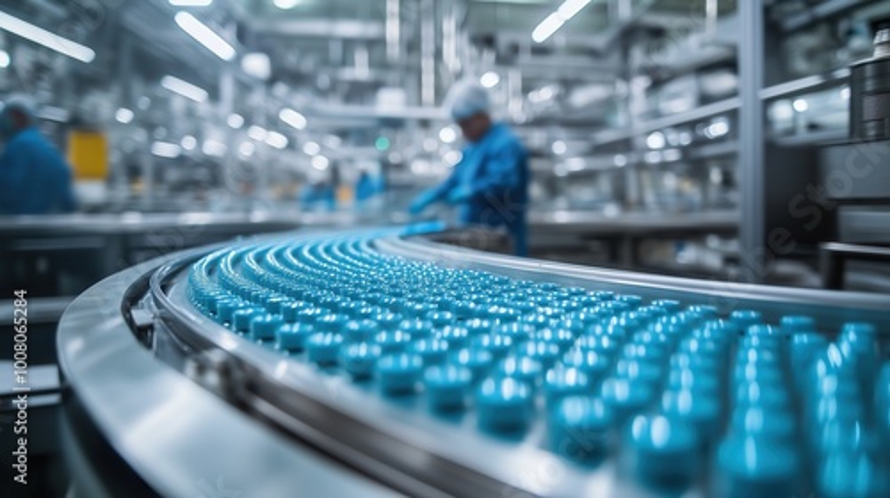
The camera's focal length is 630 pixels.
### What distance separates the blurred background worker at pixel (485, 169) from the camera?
3.31 metres.

